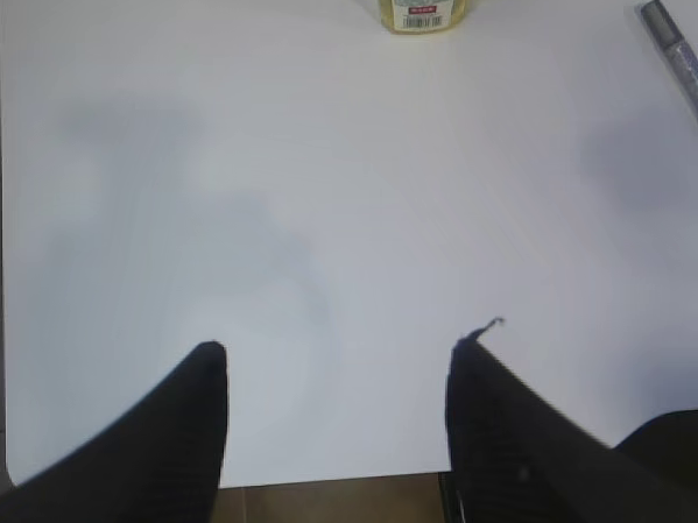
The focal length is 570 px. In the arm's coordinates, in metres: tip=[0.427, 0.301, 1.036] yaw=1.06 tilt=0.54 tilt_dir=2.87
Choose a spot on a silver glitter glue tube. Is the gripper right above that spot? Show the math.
Silver glitter glue tube: at (670, 41)
Where the gripper would land: (385, 339)
Error right in the image ~ 0.187 m
Error up in the image ~ 0.196 m
Image right, in the arm's axes = (cos(yaw), sin(yaw)) = (cos(1.06), sin(1.06)) = (0.489, 0.872)
Image up, in the arm's axes = (-sin(yaw), cos(yaw)) = (-0.872, 0.489)
Move = error right * image right + error up * image up = 0.187 * (0.489, 0.872) + 0.196 * (-0.872, 0.489) = (-0.079, 0.259) m
Target = tip + move = (0.427, 0.301) + (-0.079, 0.259) = (0.348, 0.560) m
Distance to move = sqrt((-0.079)**2 + 0.259**2) = 0.271 m
Lined up (within 0.02 m)? 0.271 >= 0.02, so no
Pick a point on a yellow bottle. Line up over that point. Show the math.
Yellow bottle: at (422, 0)
Where the gripper would land: (385, 339)
Error right in the image ~ 0.026 m
Error up in the image ~ 0.214 m
Image right, in the arm's axes = (cos(yaw), sin(yaw)) = (cos(1.06), sin(1.06)) = (0.489, 0.872)
Image up, in the arm's axes = (-sin(yaw), cos(yaw)) = (-0.872, 0.489)
Move = error right * image right + error up * image up = 0.026 * (0.489, 0.872) + 0.214 * (-0.872, 0.489) = (-0.174, 0.127) m
Target = tip + move = (0.427, 0.301) + (-0.174, 0.127) = (0.253, 0.428) m
Distance to move = sqrt((-0.174)**2 + 0.127**2) = 0.215 m
Lined up before the move (within 0.02 m)? 0.215 >= 0.02, so no
